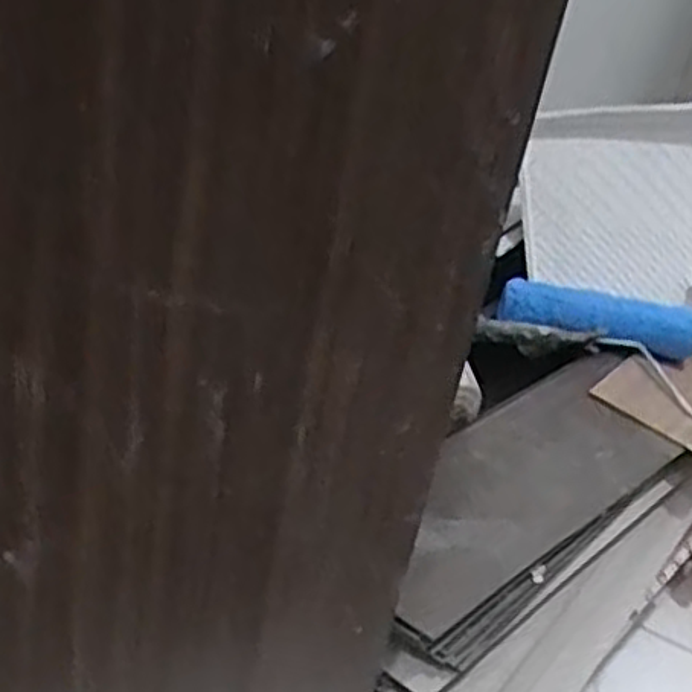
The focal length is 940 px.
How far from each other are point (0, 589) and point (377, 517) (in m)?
0.215

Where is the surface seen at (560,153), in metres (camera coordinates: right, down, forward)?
(0.282, -0.253, 1.275)

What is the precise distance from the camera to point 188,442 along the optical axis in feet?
1.313

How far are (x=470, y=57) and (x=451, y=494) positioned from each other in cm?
49.3

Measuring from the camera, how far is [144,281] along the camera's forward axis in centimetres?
35.2

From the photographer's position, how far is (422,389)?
492 mm

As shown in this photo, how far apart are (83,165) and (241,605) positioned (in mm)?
258

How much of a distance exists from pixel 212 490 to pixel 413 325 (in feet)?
0.419

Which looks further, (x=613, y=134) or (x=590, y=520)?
(x=613, y=134)

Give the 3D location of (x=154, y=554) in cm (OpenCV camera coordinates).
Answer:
(-8.8, 9.6, 42.3)

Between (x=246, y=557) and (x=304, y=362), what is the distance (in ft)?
0.359

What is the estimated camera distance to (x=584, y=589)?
2.750 ft

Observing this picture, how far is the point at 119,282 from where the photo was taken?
0.346m

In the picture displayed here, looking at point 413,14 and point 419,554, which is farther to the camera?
point 419,554

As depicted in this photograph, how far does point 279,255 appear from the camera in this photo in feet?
1.286

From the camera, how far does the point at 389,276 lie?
44.0 centimetres

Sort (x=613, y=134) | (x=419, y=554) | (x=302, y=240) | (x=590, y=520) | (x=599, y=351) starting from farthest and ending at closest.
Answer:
(x=613, y=134), (x=599, y=351), (x=590, y=520), (x=419, y=554), (x=302, y=240)

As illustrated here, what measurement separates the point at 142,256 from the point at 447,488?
0.542 metres

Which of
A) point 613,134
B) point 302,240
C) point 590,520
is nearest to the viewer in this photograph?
point 302,240

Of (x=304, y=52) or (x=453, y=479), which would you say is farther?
(x=453, y=479)

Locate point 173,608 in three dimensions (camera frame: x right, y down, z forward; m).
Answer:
(-0.085, 0.129, 0.448)

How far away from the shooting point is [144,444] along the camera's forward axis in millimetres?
387

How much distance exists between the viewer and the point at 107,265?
339 millimetres
